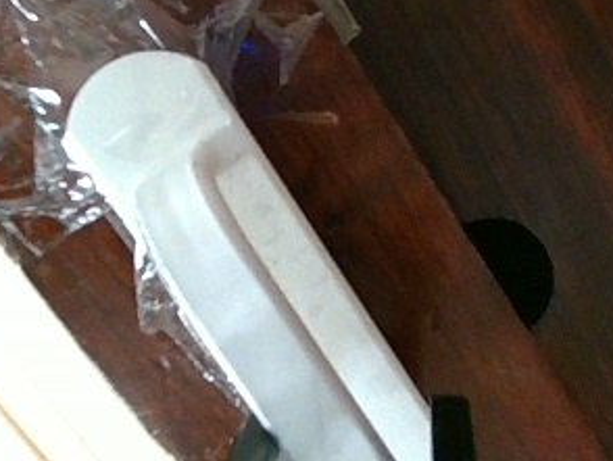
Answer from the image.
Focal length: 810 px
<question>Give a pixel on a long white bar handle, and its distance along the optical axis in cm.</question>
<answer>(x=249, y=263), 13.9 centimeters</answer>
<question>I'd like the distance from the camera to the spot at pixel (x=230, y=420). [cm] Tell me briefly.</question>
<answer>It's about 18.1 centimeters away.</answer>
<question>The spot at pixel (x=457, y=149) — depth, in cm? Tell me briefly.</question>
<answer>The spot at pixel (x=457, y=149) sits about 24.1 centimeters away.</answer>
